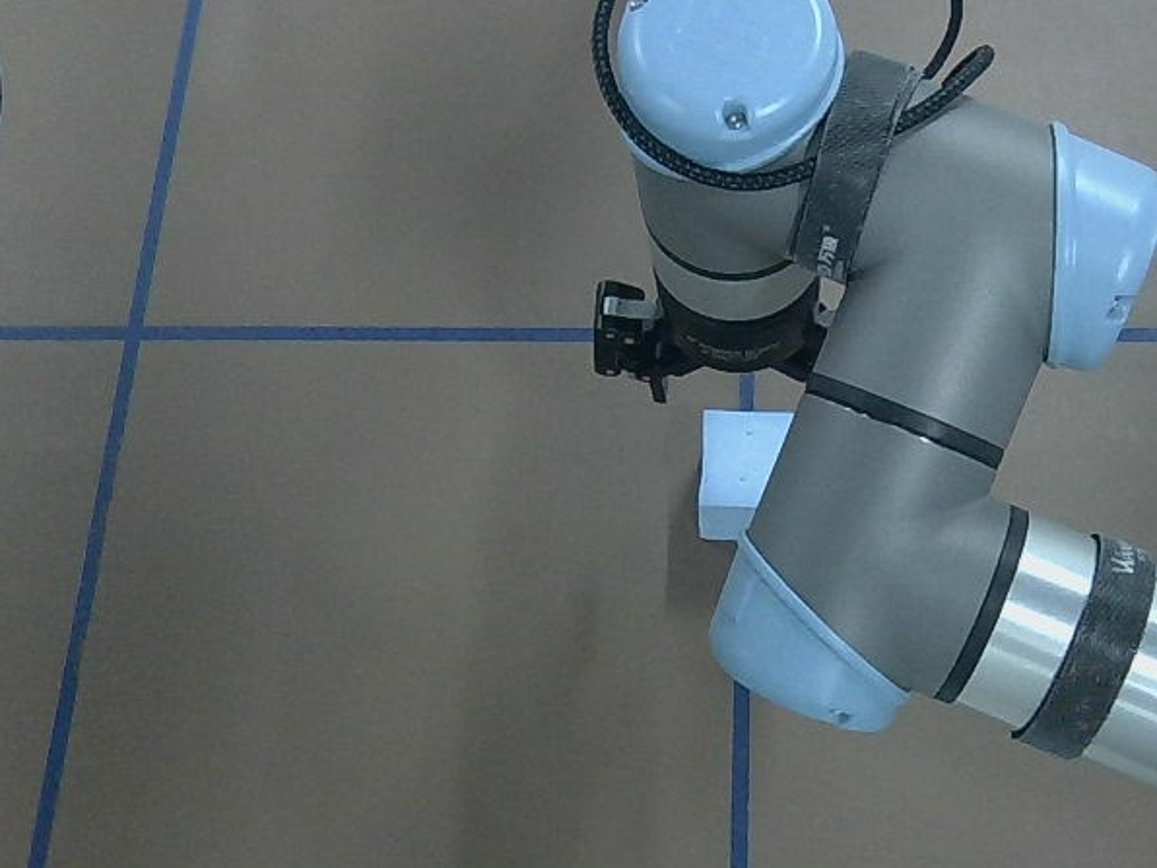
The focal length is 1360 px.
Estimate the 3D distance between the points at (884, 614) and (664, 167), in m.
0.17
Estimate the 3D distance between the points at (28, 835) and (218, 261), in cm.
38.1
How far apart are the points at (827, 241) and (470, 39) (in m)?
0.61
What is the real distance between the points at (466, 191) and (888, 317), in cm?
56.1
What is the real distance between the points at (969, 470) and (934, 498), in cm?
1.7
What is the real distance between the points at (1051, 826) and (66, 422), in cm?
66.3
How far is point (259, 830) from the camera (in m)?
0.78
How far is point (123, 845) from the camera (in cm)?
78.2
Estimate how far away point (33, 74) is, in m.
0.97
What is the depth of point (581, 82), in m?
0.97
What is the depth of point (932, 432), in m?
0.45
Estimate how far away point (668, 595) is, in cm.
83.7
